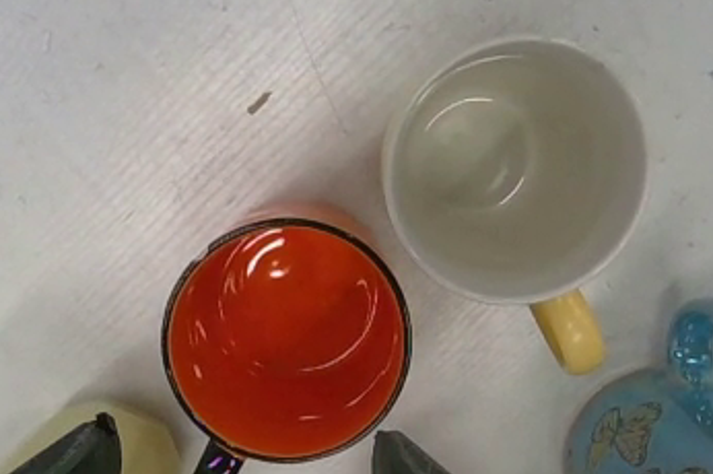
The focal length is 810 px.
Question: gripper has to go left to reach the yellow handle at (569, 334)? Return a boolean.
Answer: False

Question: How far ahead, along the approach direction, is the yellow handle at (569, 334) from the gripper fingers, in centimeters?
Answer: 9 cm forward.

